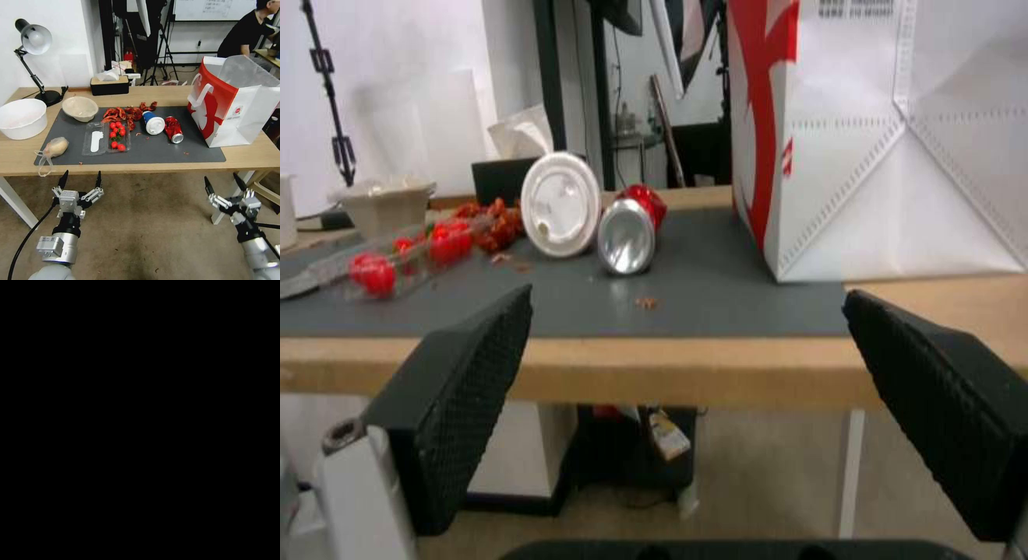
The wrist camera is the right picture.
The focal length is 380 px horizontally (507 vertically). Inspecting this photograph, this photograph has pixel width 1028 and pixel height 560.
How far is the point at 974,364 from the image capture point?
8.2cm

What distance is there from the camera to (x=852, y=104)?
11.08 inches

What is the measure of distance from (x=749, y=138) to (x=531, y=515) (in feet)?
3.768

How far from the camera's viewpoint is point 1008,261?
29.1 cm

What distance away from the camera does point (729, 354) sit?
233mm

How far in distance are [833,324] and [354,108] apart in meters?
1.184

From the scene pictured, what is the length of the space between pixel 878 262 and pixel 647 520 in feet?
3.369

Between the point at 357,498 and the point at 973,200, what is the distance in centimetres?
37.3

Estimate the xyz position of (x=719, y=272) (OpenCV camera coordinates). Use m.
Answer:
(0.061, -0.007, 0.359)

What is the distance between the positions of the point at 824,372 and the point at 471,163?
81.2 cm

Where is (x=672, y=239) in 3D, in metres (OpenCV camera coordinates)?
(0.021, -0.039, 0.470)

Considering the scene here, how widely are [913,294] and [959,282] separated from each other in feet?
0.143

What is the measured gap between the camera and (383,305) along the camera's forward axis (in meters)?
0.360

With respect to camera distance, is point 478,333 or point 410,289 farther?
point 410,289

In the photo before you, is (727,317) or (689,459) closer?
(727,317)

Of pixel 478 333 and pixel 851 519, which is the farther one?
pixel 851 519

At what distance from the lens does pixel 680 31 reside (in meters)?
1.307

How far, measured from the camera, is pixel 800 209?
30.0 centimetres

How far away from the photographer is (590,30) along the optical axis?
140.8 centimetres

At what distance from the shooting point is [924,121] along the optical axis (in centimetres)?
28.0

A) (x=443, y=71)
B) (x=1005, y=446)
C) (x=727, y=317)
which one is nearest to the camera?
(x=1005, y=446)

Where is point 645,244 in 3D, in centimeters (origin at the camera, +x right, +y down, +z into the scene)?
(-0.9, -2.6, 36.2)

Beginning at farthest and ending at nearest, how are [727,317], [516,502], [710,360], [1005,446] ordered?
[516,502], [727,317], [710,360], [1005,446]
